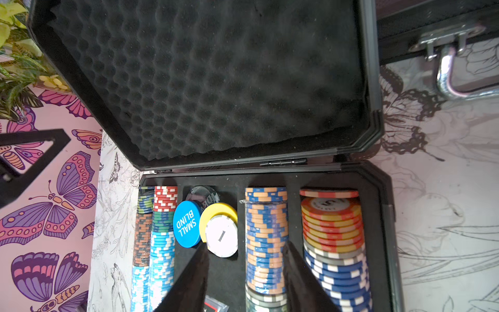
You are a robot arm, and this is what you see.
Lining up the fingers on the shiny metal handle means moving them 15cm right and 7cm up.
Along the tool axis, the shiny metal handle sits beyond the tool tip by 7cm.
